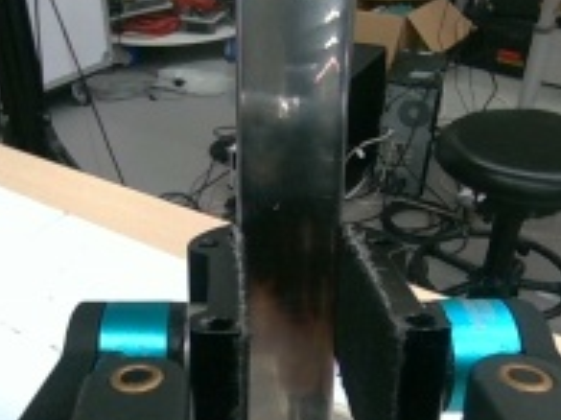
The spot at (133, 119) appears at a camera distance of 94.4 inches.
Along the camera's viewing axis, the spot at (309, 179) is 3.9 inches out.
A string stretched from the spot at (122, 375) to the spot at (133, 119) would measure 95.4 inches.
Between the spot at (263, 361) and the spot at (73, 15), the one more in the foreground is the spot at (263, 361).
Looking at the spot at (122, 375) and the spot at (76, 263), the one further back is the spot at (76, 263).
